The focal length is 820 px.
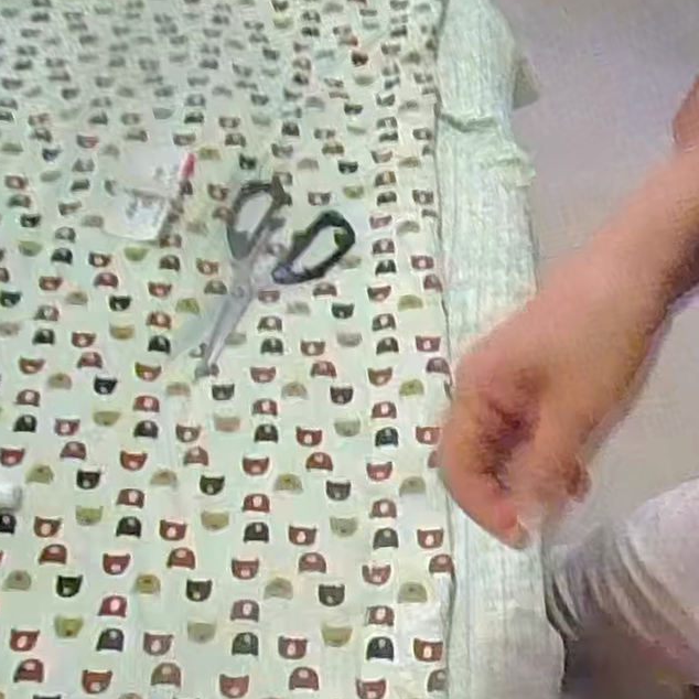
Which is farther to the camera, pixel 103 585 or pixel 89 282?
pixel 89 282

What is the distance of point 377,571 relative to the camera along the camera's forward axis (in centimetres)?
55.1

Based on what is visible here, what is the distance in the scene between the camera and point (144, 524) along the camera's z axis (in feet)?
1.81

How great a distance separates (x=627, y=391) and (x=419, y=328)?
336 millimetres

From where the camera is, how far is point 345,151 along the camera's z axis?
71.0 cm

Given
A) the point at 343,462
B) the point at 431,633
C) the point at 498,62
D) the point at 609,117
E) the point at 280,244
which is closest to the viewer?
the point at 431,633

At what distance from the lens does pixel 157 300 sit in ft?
2.08

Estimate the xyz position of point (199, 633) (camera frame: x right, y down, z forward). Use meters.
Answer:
(-0.097, 0.182, 0.525)

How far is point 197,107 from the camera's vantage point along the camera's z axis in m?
0.71

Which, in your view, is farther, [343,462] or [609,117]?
[609,117]

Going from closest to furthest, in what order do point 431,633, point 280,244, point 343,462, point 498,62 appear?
point 431,633, point 343,462, point 280,244, point 498,62

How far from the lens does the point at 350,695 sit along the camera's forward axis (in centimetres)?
51.3

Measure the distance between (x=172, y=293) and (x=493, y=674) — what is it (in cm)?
36.0

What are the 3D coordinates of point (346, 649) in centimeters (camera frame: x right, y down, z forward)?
(-0.2, 19.2, 52.5)

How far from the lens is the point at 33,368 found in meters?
0.60

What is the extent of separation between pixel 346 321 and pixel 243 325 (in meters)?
0.08

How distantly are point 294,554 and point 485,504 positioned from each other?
0.26 meters

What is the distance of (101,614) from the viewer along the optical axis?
52.5 centimetres

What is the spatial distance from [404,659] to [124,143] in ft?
1.53

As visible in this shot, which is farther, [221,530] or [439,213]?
[439,213]

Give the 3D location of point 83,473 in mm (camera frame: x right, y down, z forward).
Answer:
(-185, 86, 566)

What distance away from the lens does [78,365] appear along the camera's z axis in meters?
0.60

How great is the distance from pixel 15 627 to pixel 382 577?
23.8 cm
